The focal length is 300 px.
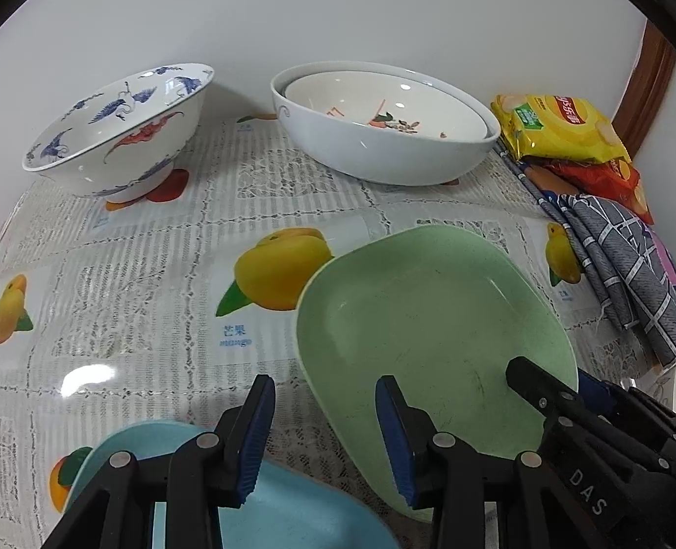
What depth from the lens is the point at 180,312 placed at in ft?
0.50

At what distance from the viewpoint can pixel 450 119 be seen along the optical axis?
262mm

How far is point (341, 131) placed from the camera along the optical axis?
172 millimetres

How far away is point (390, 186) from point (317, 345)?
158mm

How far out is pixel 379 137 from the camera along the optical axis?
0.17 meters

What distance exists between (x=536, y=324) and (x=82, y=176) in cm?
30.7

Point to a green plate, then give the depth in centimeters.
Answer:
(432,329), 16.2 centimeters

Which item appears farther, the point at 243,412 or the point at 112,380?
the point at 112,380

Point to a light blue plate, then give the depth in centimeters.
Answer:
(289, 539), 8.6 centimeters

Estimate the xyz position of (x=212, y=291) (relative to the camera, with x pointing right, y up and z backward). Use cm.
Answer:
(-7.1, -0.9, -16.1)

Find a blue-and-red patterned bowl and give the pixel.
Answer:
(118, 128)

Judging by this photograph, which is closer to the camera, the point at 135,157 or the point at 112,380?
the point at 112,380

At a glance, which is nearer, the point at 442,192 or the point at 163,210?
the point at 163,210

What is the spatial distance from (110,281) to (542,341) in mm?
279

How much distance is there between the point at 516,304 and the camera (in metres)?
0.16

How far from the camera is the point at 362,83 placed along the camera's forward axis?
0.917ft

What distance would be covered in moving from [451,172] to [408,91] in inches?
5.69

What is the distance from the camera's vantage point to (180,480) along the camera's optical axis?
0.05 meters

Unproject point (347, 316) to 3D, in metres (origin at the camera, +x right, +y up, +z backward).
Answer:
(0.005, -0.022, -0.156)

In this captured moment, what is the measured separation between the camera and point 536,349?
15.0 cm
